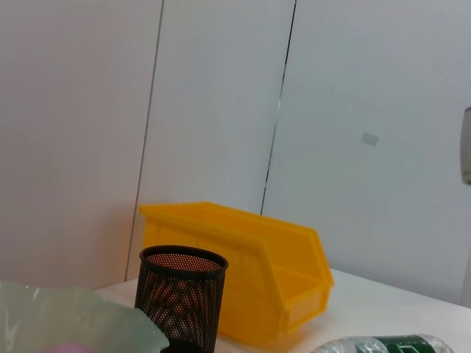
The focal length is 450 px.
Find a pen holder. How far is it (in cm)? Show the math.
Location: (181, 293)
Edge pixels: (136, 295), (221, 304)
Span in the image = √((221 − 136)² + (304 − 295)²) = 85 px
True span ≈ 7.6 cm
Distance from the camera = focal length × true span / span in the image = 450 × 7.6 / 85 = 40.2 cm
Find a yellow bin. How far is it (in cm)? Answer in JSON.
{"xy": [250, 271], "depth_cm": 47.4}
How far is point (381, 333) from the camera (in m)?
0.590
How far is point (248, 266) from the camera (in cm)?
47.6
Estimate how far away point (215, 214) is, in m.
0.660
